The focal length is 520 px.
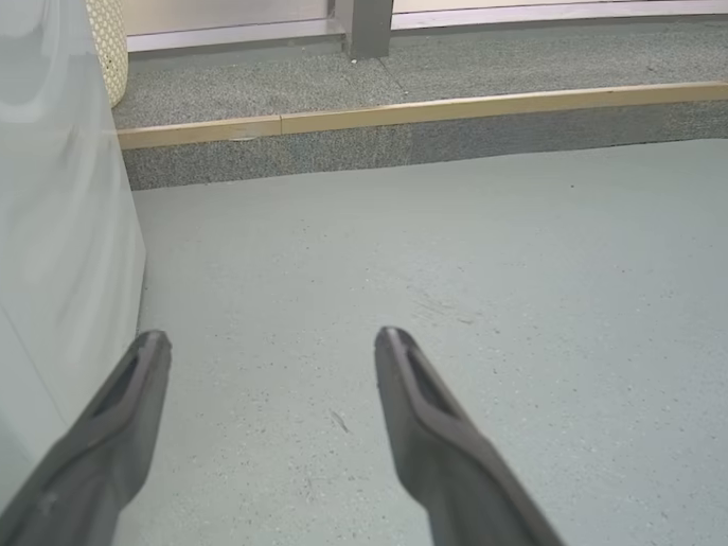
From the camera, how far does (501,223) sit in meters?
0.912

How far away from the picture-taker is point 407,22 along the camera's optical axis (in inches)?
45.02

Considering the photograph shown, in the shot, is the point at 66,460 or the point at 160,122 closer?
the point at 66,460

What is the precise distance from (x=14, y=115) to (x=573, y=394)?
0.629 m

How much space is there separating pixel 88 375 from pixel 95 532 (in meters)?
0.433

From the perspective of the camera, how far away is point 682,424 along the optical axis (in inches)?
24.90

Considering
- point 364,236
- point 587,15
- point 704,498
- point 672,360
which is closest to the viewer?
point 704,498

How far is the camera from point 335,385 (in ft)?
2.052

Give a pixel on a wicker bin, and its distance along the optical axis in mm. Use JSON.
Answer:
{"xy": [104, 5], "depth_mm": 756}

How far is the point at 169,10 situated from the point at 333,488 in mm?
995

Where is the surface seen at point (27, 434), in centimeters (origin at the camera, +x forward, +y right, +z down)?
(30.2, -21.4, 10.4)

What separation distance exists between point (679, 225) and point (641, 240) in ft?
0.299

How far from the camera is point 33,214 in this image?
0.340 metres

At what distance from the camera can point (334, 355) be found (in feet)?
2.174

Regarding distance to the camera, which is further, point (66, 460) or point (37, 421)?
point (37, 421)

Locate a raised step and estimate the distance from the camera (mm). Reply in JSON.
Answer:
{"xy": [496, 113], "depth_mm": 1013}

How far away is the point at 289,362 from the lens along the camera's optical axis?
646 millimetres

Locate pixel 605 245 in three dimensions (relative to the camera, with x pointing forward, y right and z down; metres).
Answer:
(0.883, 0.367, -0.043)

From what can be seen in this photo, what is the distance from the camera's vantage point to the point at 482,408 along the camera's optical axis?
24.55 inches
